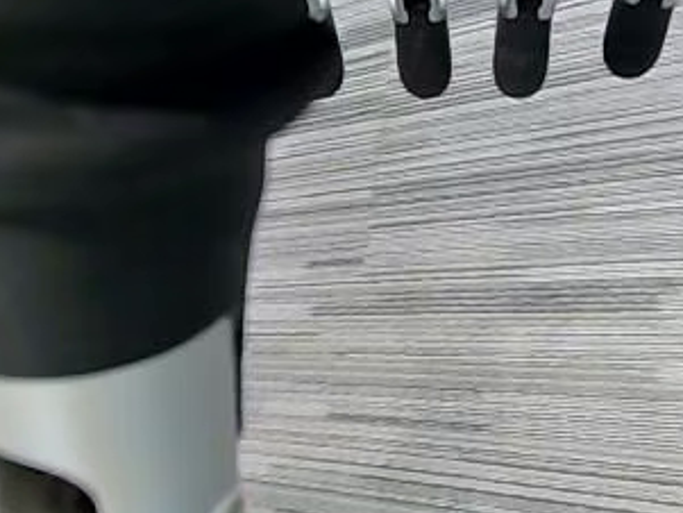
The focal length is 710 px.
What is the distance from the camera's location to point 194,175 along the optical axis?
6.5 centimetres

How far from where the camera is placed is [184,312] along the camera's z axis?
73mm

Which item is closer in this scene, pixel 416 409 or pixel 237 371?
pixel 237 371

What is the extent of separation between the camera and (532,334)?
708 millimetres

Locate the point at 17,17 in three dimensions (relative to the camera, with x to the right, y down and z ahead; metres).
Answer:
(-0.023, -0.017, 0.052)

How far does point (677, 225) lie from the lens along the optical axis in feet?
2.11

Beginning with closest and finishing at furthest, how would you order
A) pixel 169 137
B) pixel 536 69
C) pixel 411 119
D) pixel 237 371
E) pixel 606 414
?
pixel 169 137, pixel 237 371, pixel 536 69, pixel 606 414, pixel 411 119

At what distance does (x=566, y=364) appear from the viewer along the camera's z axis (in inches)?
26.90

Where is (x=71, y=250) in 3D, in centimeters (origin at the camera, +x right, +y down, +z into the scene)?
(-2.3, -0.1, 6.3)

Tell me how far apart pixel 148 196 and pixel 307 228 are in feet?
2.77

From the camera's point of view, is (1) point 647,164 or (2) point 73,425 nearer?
(2) point 73,425

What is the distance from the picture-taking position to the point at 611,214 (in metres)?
0.68

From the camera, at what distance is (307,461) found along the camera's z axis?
84.2 cm

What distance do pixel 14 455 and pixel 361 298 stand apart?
76.6 centimetres

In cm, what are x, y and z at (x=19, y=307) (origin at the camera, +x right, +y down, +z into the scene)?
(-2.8, 0.4, 6.5)

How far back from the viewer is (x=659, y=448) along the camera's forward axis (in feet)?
2.04

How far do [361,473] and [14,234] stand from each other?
77.5cm

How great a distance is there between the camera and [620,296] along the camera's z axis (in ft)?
2.18

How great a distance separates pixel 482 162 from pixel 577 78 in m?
0.13

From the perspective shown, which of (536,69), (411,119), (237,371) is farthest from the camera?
(411,119)

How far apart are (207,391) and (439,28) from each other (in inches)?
4.19

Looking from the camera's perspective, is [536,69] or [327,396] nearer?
[536,69]

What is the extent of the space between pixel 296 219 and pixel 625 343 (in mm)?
438
